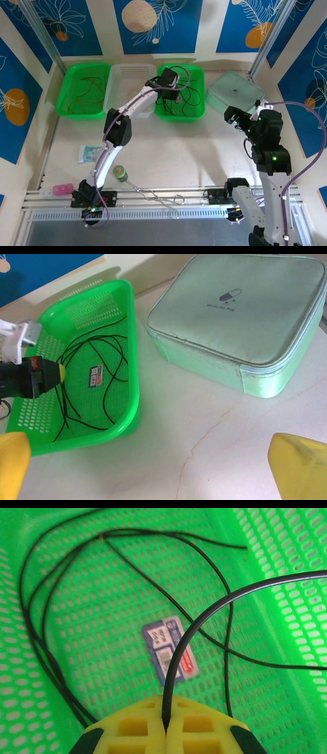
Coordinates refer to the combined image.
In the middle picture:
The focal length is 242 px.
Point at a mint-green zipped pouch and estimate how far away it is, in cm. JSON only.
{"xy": [239, 314], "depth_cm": 38.2}
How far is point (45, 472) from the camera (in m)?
0.467
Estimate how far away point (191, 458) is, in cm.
37.8
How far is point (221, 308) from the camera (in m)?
0.403
